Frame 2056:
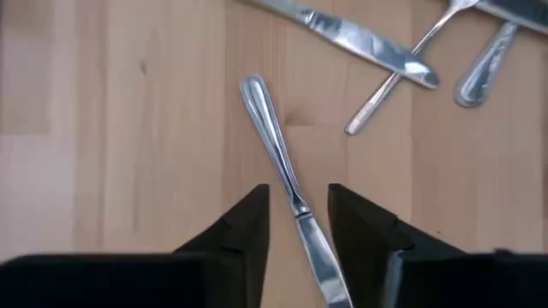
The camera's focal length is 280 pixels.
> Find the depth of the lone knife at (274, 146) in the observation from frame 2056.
206 mm.
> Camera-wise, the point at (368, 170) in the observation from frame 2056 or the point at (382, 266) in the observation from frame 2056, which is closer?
The point at (382, 266) in the observation from frame 2056.
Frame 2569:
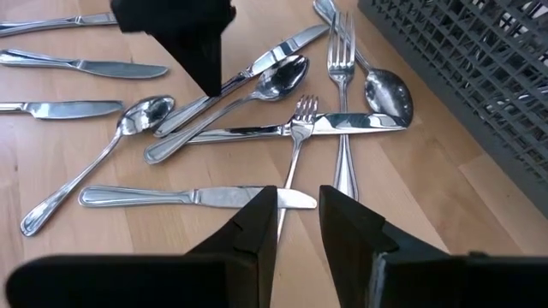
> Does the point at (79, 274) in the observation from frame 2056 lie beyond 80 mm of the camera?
No.
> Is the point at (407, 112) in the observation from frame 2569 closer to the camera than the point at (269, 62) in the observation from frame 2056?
No.
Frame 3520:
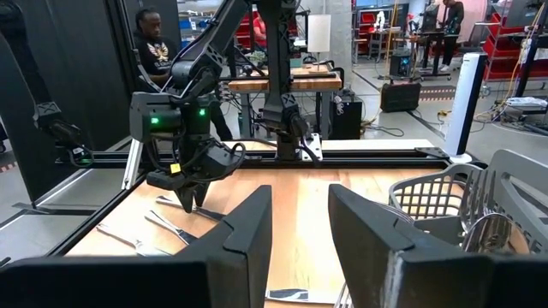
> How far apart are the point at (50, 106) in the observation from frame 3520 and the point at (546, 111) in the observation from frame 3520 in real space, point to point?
4300 mm.
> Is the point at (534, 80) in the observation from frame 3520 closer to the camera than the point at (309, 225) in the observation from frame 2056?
No.
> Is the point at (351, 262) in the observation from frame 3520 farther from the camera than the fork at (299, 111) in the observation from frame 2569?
No.
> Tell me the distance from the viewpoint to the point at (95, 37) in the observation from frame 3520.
2631 mm.
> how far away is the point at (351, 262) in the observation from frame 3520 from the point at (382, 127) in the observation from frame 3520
3424 mm.
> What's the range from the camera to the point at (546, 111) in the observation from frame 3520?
3046 mm.
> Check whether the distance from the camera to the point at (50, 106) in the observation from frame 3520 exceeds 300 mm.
Yes.
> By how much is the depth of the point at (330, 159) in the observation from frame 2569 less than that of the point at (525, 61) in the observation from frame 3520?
2982 mm.
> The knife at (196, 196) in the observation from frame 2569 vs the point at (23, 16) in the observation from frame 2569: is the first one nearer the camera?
Yes.
